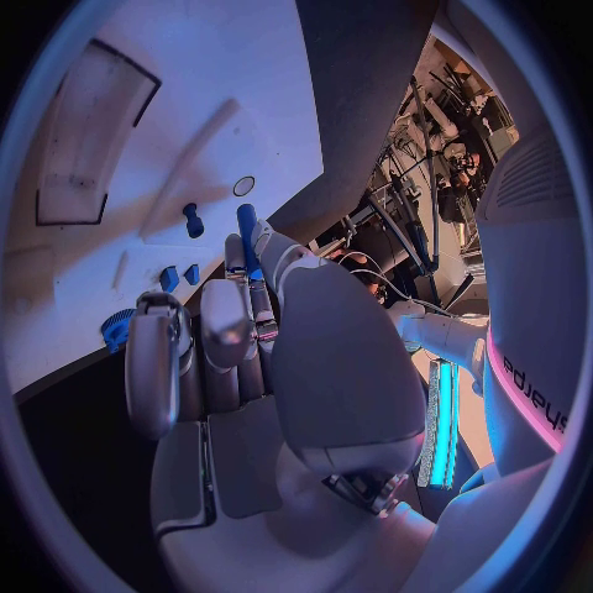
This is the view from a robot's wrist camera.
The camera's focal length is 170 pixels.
Question: Which is farther away in this picture, pixel (245, 197) or pixel (213, 192)?
Answer: Pixel (245, 197)

Question: Which of the two, pixel (211, 151) or pixel (143, 279), is further from the camera?
Answer: Pixel (143, 279)

Question: From this vantage point, how far off is pixel (366, 231)?
Answer: Approximately 147.8 cm

Question: Which is the closer of the two, pixel (214, 247) or pixel (246, 140)?
Answer: Pixel (246, 140)

Question: how far apart pixel (366, 231) and pixel (213, 192)
Answer: Approximately 163.0 cm

